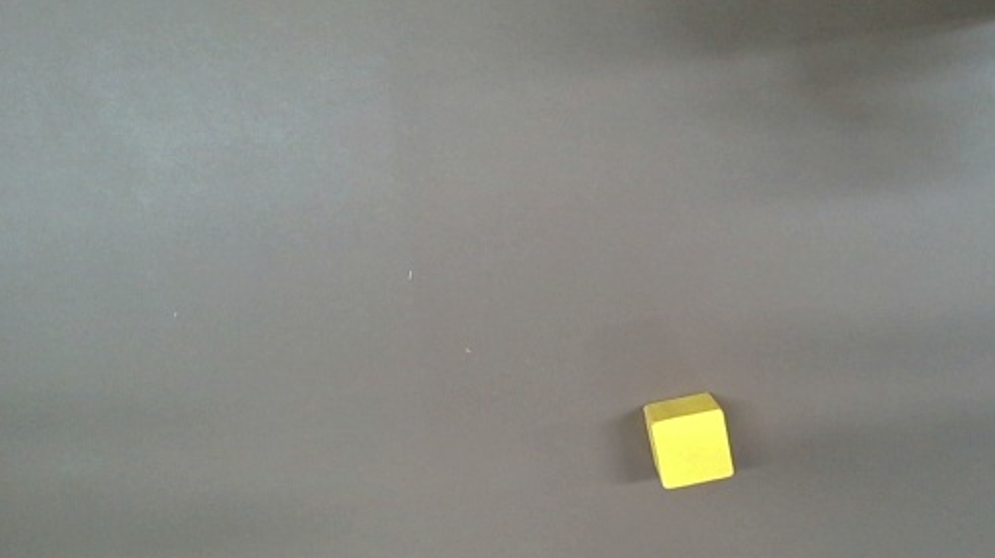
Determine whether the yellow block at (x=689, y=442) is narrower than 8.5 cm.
Yes
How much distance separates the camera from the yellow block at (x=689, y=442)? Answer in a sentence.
The depth of the yellow block at (x=689, y=442) is 0.523 m.
